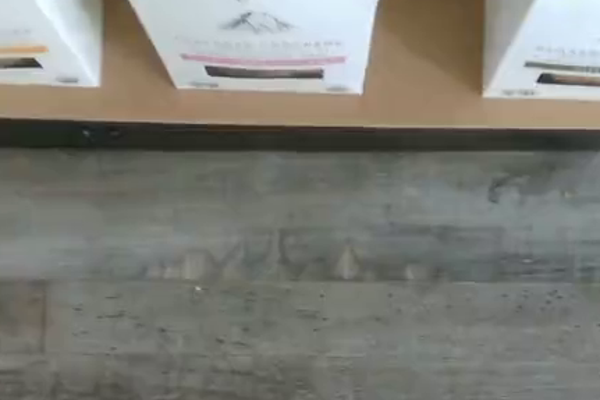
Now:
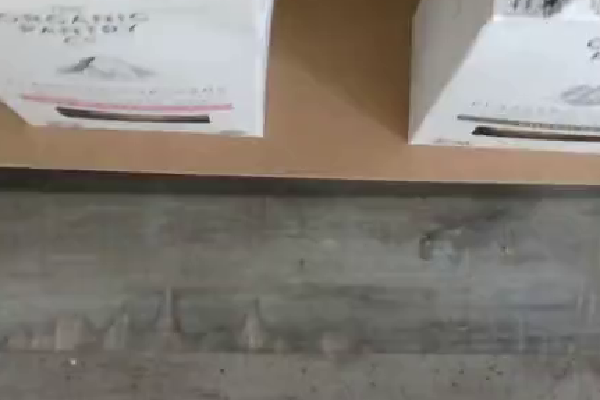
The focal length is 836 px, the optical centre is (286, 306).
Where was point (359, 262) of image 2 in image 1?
[437, 206]
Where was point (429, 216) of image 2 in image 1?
[497, 167]
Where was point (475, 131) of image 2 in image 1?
[539, 79]
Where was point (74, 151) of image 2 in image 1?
[209, 107]
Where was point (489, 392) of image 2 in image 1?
[549, 314]
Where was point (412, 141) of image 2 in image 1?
[486, 94]
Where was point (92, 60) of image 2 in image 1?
[248, 15]
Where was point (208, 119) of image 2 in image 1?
[322, 74]
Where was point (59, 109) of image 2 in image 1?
[207, 68]
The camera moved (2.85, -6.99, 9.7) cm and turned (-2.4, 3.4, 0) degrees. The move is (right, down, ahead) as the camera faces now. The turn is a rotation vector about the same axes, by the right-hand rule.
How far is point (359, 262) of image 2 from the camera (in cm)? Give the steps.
Same point in image 1: (437, 206)
Lens distortion: small
Corrected for the turn = (437, 206) rotated by (2.4, -3.4, 0) degrees = (387, 171)
Parallax in y = 171 - 262 = -91 px
Pixels from centre = 171 - 306 = -135 px
Depth = (focal length · move down - pixels from centre · move ahead) / parallax = (836 · (-6.99) - (-135) · 9.7) / (-91) = (-5843.64 - (-1309.5)) / (-91) = -4534.14 / (-91) = 49.8 cm
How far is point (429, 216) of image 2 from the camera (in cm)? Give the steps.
Same point in image 1: (497, 167)
Lens distortion: small
Corrected for the turn = (497, 167) rotated by (2.4, -3.4, 0) degrees = (446, 133)
Parallax in y = 133 - 216 = -83 px
Pixels from centre = 133 - 306 = -173 px
Depth = (focal length · move down - pixels from centre · move ahead) / parallax = (836 · (-6.99) - (-173) · 9.7) / (-83) = (-5843.64 - (-1678.1)) / (-83) = -4165.54 / (-83) = 50.2 cm
